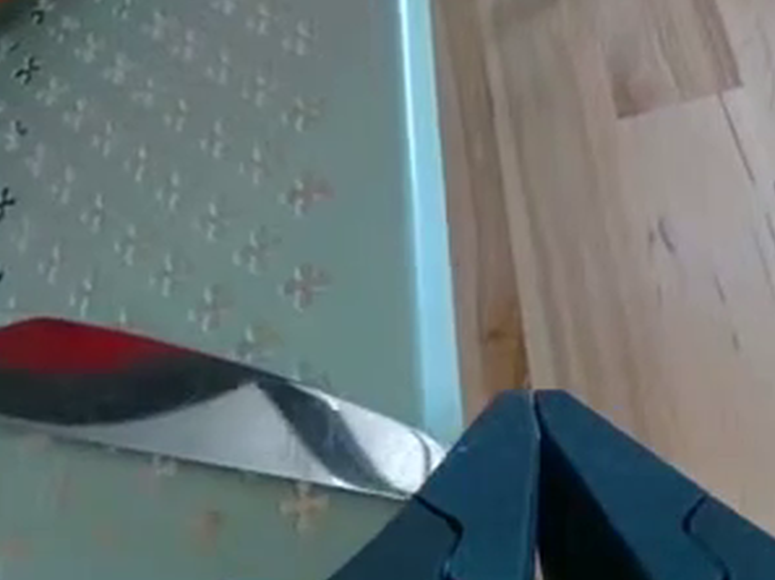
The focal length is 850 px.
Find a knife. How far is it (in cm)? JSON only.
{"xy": [90, 382], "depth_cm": 12.9}
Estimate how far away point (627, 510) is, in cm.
7.2
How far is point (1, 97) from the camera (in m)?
0.166
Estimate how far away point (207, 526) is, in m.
0.115
